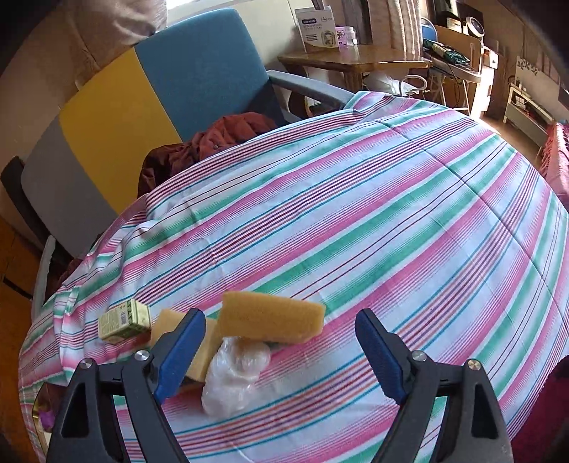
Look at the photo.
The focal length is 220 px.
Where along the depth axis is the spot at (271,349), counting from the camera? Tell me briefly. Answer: 17.2 centimeters, roughly.
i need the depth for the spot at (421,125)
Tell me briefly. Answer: 27.8 centimeters, roughly.
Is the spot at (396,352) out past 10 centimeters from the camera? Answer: no
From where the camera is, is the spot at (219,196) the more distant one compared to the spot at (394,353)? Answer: yes
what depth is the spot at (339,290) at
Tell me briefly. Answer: 18.5 centimeters from the camera.
